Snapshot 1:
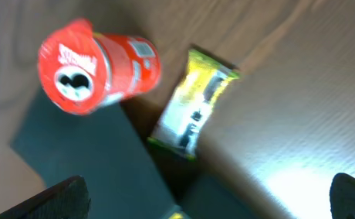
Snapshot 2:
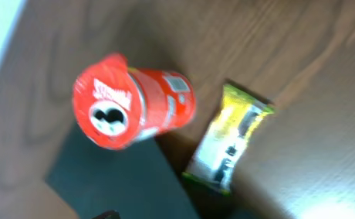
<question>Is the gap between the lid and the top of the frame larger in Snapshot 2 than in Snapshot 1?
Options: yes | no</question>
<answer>yes</answer>
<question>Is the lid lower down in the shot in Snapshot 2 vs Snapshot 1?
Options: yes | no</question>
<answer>yes</answer>
